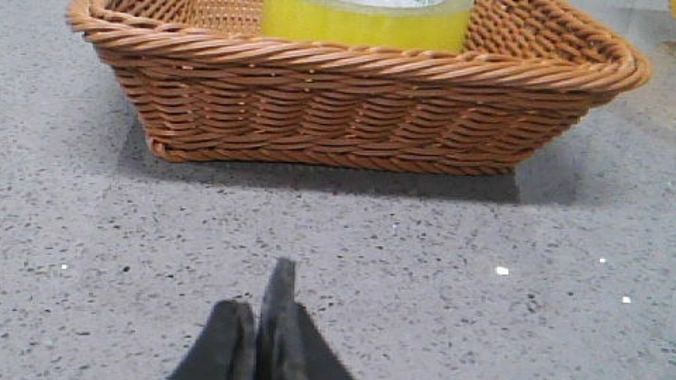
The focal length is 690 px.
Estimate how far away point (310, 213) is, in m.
0.284
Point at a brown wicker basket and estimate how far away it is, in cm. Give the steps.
Pixel: (349, 99)
Endpoints: (74, 30), (644, 56)
Apparent span = √((644 − 74)² + (56 − 30)²) = 571 px
Real span ≈ 23.1 cm
Depth = focal length × real span ÷ apparent span = 690 × 23.1 ÷ 571 = 27.9 cm
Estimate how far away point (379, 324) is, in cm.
22.6
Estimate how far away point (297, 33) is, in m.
0.343
